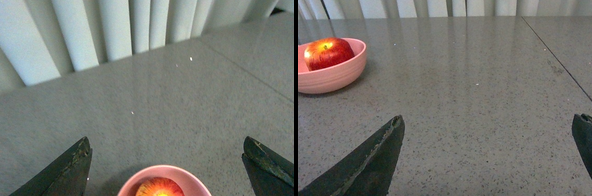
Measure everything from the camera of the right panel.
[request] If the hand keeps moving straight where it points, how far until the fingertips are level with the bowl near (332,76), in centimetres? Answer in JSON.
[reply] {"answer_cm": 16.7}
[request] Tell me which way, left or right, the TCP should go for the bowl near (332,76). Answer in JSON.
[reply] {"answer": "left"}
